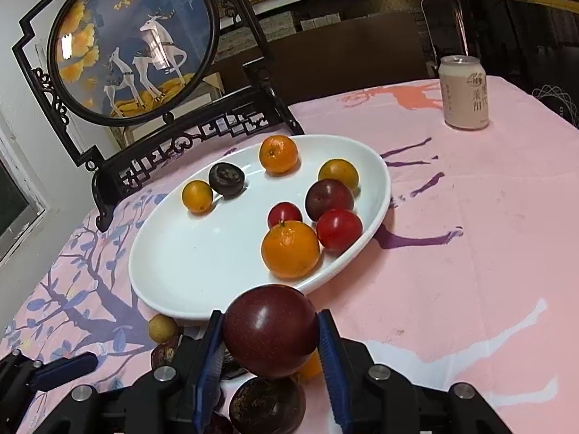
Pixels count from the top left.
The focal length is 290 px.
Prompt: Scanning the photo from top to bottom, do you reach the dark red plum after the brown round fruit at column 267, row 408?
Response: no

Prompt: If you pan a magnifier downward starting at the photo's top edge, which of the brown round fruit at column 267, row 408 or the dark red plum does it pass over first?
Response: the dark red plum

